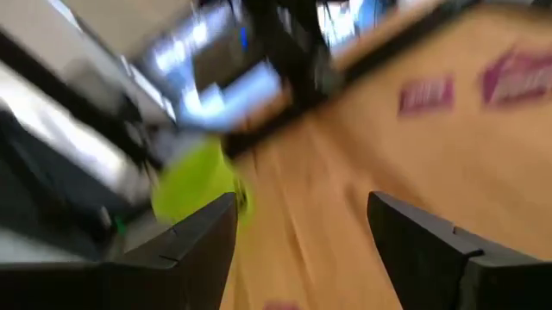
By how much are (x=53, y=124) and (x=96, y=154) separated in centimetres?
43.0

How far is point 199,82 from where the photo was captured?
93.6 cm

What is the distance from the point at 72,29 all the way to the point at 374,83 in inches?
122.91

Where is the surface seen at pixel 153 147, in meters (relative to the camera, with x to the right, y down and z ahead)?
(-0.261, -0.015, 0.570)

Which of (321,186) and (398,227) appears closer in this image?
(398,227)

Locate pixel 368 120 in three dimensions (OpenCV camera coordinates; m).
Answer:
(0.154, -0.060, 0.493)

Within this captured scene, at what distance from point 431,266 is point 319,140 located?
463 millimetres

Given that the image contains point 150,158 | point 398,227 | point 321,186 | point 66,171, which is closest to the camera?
point 398,227

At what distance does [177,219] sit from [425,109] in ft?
1.374

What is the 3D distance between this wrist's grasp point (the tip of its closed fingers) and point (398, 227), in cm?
3.6

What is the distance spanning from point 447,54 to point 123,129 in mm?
611

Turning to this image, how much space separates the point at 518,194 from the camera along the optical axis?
0.296 metres

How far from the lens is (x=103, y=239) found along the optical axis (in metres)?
0.685

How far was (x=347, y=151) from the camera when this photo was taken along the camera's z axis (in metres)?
0.472

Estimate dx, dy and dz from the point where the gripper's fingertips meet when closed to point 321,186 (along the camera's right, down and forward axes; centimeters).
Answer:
(5.4, 3.2, 34.2)

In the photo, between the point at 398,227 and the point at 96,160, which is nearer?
the point at 398,227

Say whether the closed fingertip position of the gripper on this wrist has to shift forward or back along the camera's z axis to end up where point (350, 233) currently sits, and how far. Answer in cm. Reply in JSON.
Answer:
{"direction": "forward", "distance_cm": 26.1}

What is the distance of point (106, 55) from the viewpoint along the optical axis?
9.041ft

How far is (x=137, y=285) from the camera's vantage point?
4.4cm

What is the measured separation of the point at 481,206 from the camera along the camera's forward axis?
307 millimetres

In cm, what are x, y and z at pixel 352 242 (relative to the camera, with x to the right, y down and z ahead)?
(9.2, 11.3, 36.0)

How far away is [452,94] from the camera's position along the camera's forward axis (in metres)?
0.430

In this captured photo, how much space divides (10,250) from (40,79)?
1640mm

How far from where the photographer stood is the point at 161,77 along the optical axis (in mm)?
3023

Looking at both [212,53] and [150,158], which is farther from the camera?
[212,53]

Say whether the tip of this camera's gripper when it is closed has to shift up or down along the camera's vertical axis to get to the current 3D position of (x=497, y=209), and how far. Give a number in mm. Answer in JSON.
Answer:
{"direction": "down", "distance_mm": 40}

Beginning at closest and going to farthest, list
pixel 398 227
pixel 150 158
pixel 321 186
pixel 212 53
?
1. pixel 398 227
2. pixel 321 186
3. pixel 150 158
4. pixel 212 53
